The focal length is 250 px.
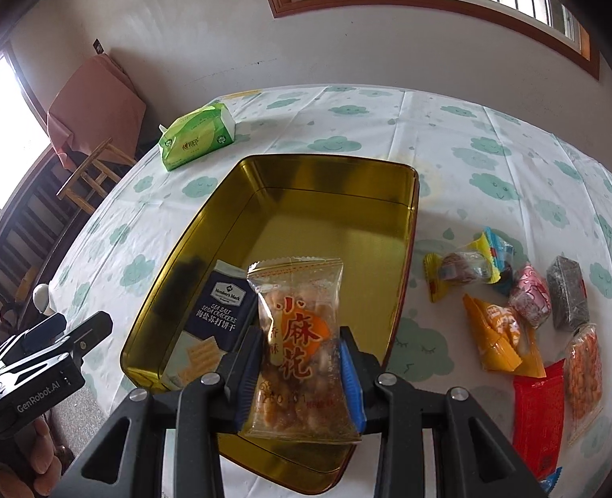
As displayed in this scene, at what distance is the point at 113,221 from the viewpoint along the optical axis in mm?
359

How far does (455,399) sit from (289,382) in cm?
7.1

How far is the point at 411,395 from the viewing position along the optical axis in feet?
0.211

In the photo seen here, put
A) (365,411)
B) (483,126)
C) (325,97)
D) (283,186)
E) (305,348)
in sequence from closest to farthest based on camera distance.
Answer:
1. (365,411)
2. (305,348)
3. (283,186)
4. (483,126)
5. (325,97)

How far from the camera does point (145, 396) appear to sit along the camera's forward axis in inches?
2.27

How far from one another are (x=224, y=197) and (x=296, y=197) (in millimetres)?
76

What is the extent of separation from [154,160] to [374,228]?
0.495m

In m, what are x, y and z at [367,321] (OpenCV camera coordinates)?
(0.045, 0.053, 0.172)

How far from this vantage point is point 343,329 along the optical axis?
11.1 centimetres

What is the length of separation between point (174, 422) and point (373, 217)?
0.711ft

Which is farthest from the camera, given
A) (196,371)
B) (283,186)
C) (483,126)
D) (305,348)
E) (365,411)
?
(483,126)

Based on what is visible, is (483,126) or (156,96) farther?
(156,96)

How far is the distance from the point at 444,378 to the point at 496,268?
0.085 m

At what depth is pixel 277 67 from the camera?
105.1 cm

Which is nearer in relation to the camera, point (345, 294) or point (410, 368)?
point (410, 368)

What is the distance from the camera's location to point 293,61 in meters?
0.993

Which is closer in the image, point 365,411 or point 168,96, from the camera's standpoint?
point 365,411

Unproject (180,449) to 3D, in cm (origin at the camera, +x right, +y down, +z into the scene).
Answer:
(-3.1, 5.0, 4.0)

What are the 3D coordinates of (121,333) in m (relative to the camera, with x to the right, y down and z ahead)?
(-0.210, 0.092, 0.210)

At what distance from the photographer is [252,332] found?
10.6 centimetres

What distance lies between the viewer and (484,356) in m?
0.124

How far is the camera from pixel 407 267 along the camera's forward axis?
136mm

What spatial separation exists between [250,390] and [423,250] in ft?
0.577
